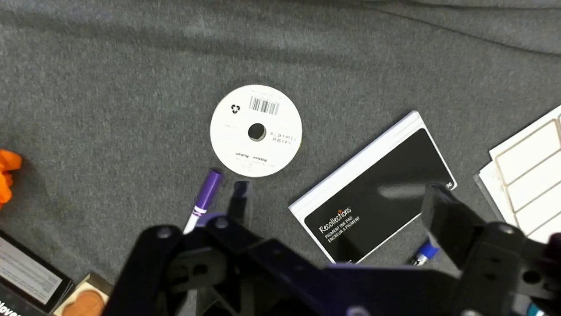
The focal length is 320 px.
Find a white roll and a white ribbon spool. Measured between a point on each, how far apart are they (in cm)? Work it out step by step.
White roll: at (241, 137), depth ≈ 35.1 cm
White ribbon spool: at (256, 149), depth ≈ 35.8 cm
Difference in the image plane ≈ 2.1 cm
Depth difference = 35.8 − 35.1 = 0.7 cm
Distance = √(difference in the image plane² + depth difference²) = √(2.1² + 0.7²) = 2.2 cm
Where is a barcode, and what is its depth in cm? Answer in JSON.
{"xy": [263, 105], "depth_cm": 34.6}
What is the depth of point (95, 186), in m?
0.353
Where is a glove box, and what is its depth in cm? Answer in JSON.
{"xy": [26, 281], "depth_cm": 33.3}
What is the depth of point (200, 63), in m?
0.342
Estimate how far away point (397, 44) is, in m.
0.381
